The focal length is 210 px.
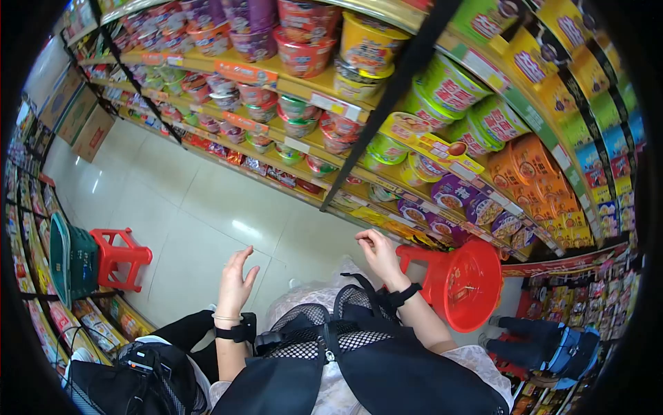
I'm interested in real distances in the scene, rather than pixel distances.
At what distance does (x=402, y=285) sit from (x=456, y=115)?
370mm

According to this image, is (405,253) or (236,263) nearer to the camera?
(236,263)

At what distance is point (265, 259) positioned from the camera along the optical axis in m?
1.31

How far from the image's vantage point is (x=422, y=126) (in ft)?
1.39

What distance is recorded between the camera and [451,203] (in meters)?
0.73

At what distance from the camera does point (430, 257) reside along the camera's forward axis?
1144 millimetres

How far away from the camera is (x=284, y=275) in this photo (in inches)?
50.53

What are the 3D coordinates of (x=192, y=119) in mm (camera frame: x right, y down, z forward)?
(-714, -419, 888)

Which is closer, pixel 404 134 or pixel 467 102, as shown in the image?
pixel 467 102

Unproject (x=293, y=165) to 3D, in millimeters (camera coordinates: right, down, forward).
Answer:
(-164, -159, 981)

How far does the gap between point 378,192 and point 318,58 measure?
0.58m

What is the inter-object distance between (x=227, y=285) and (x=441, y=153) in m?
0.57

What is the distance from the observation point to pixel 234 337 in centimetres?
31.5

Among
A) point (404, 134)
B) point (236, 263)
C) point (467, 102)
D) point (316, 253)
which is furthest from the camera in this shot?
point (316, 253)

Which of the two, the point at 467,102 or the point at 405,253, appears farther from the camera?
the point at 405,253

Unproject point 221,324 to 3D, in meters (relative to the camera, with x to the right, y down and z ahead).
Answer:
(-0.205, 0.241, 0.318)

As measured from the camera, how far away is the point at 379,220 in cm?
124.5

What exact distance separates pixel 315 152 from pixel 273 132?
0.17 m

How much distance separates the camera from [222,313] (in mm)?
332

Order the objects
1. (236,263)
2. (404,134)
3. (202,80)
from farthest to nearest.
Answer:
1. (202,80)
2. (404,134)
3. (236,263)

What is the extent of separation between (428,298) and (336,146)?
911 mm

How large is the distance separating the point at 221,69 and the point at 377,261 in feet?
2.08

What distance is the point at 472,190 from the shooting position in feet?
2.16
